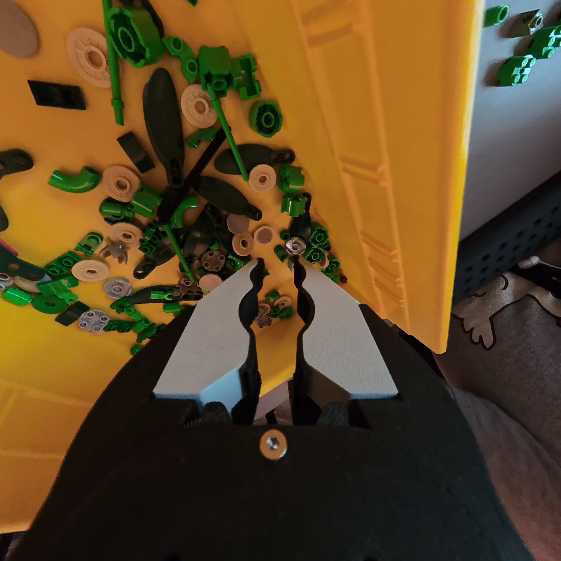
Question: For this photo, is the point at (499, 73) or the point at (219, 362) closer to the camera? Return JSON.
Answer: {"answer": "point at (219, 362)"}

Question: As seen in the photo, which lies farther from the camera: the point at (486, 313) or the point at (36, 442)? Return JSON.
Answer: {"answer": "point at (486, 313)"}

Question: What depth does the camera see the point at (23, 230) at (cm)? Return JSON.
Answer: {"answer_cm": 12.0}

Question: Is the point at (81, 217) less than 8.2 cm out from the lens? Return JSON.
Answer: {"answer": false}

